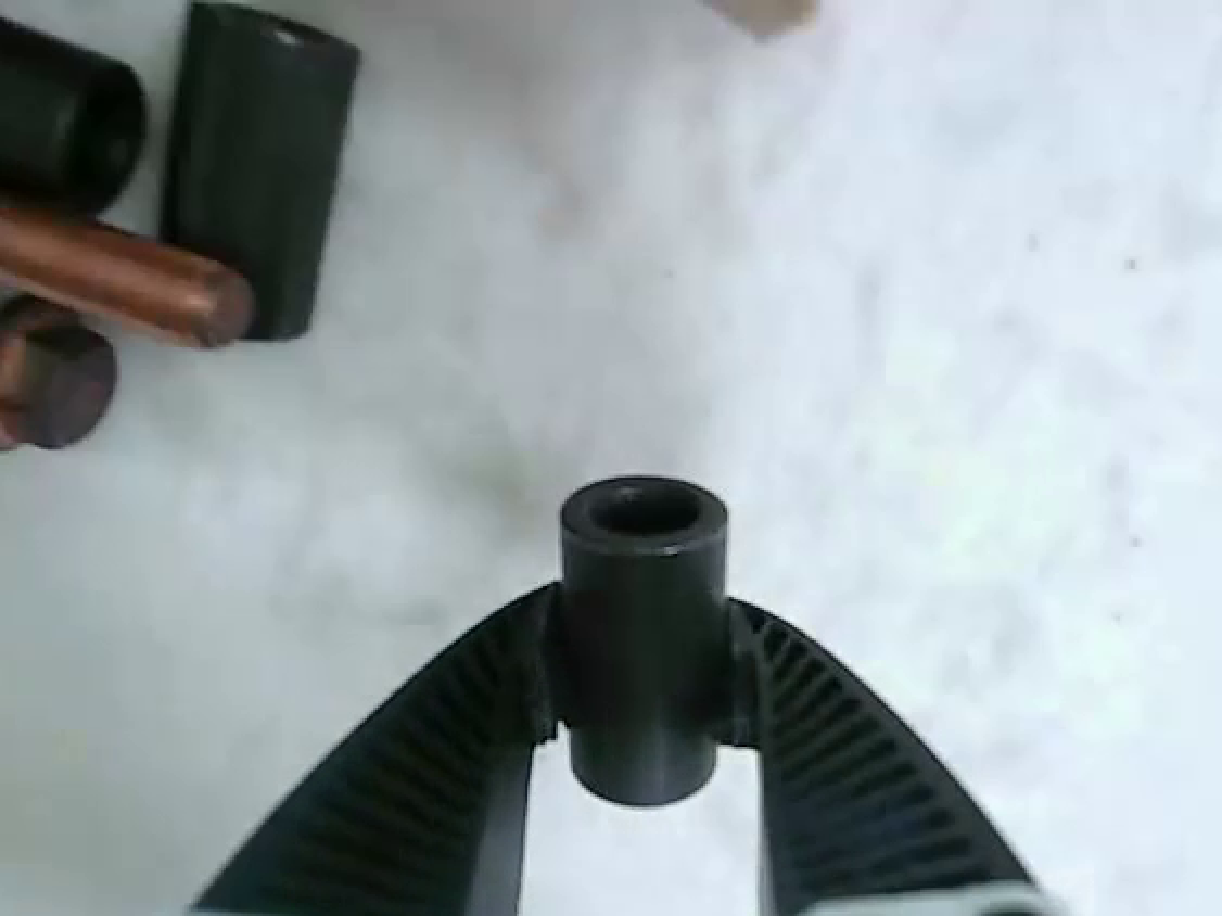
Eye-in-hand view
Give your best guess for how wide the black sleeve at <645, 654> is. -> 22mm
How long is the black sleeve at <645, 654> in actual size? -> 41mm
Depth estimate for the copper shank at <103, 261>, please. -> 108mm
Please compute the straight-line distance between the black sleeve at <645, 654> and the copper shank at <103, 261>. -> 74mm
